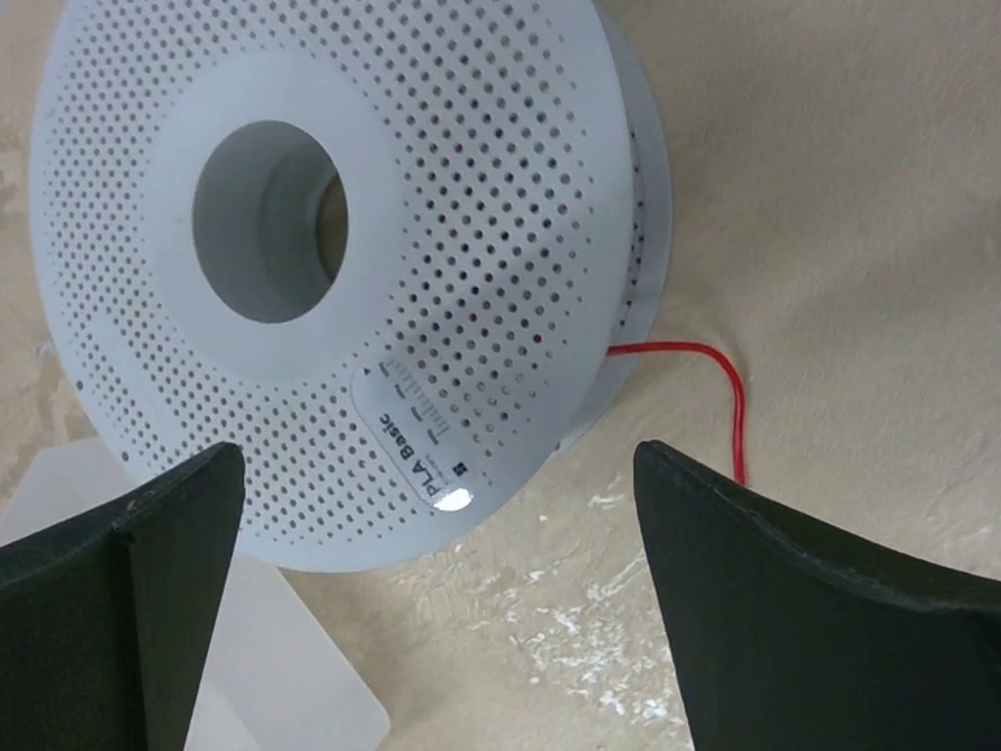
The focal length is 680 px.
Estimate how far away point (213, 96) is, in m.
0.19
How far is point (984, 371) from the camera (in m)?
0.17
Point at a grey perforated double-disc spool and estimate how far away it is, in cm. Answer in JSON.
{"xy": [401, 374], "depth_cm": 17.3}
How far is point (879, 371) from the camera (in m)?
0.18
